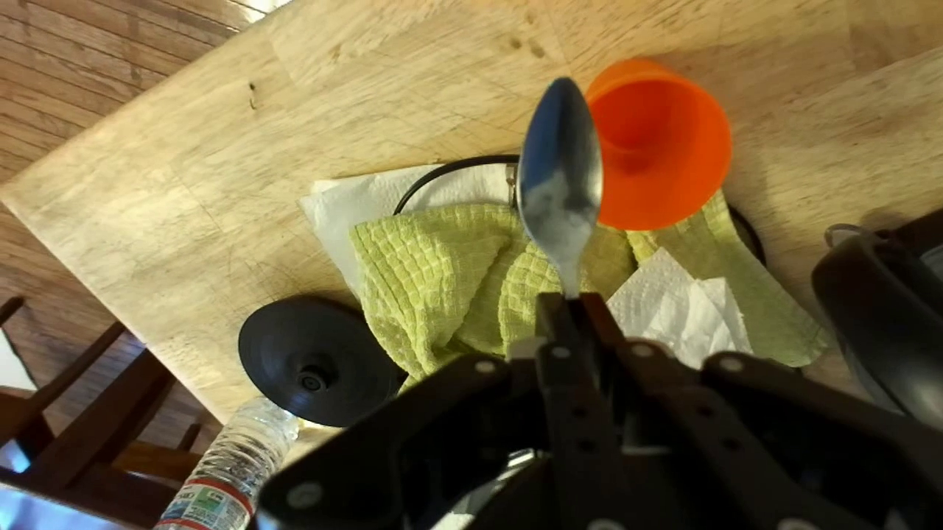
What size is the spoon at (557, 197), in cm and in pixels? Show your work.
Actual size: about 5.5 cm
Endpoints: (554, 266), (565, 77)
Apparent size = sqrt((565 - 554)^2 + (266 - 77)^2) = 189 px
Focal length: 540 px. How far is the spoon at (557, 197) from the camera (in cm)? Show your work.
Depth = focal length * actual size / apparent size = 540 * 5.5 / 189 = 15.7 cm
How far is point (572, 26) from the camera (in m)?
0.30
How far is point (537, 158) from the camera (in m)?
0.15
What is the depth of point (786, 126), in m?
0.31
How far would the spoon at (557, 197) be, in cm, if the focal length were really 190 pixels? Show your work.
Depth = focal length * actual size / apparent size = 190 * 5.5 / 189 = 5.5 cm
